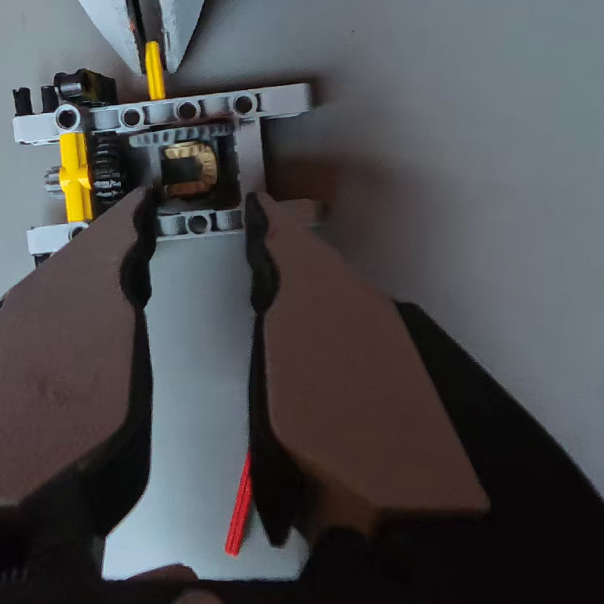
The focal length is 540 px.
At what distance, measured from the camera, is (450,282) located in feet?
0.54

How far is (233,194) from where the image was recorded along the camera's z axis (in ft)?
0.51

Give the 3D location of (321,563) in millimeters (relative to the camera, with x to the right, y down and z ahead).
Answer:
(1, 27, 62)

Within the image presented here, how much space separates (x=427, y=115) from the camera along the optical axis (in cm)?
16.2

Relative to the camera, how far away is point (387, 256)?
164 millimetres

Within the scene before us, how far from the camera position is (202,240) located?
0.16 meters

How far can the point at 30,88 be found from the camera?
6.15 inches

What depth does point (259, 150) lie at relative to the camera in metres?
0.15

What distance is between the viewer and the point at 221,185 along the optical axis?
0.511ft

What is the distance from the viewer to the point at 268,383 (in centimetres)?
8.1
